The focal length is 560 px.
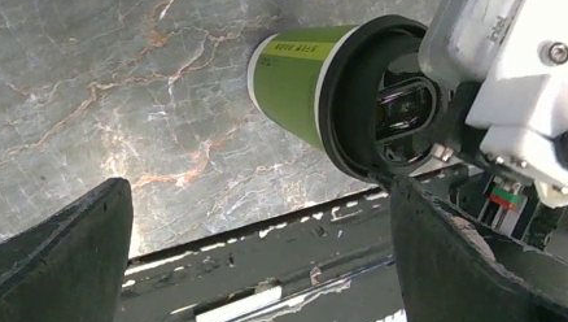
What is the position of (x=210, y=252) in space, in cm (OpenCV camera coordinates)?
(-5.1, 6.2, 39.0)

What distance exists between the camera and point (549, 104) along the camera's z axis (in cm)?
11.5

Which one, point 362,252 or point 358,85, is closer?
point 358,85

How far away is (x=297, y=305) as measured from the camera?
0.44m

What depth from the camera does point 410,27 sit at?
0.29 m

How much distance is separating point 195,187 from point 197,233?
0.106 ft

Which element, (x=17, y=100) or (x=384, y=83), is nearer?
(x=384, y=83)

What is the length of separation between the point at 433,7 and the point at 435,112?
0.19 m

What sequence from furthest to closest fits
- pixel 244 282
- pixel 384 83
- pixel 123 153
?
pixel 244 282
pixel 123 153
pixel 384 83

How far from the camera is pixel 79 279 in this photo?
10.8 cm

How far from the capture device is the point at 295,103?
1.033 ft

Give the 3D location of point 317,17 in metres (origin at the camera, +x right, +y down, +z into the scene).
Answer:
(0.024, -0.103, 0.398)

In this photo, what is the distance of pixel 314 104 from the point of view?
29.1 centimetres

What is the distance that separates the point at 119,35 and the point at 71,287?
0.809 ft

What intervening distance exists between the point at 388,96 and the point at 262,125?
13.1cm

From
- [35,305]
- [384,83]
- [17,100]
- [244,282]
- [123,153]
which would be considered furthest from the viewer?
[244,282]

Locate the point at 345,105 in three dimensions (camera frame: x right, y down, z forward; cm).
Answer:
(3.1, -2.8, 28.3)

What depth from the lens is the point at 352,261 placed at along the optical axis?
46.6cm

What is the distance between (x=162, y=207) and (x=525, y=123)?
281mm

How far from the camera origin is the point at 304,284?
441 mm

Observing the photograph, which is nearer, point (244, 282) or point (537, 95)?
point (537, 95)

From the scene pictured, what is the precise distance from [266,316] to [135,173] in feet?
0.51

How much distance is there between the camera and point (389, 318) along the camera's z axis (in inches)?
19.74
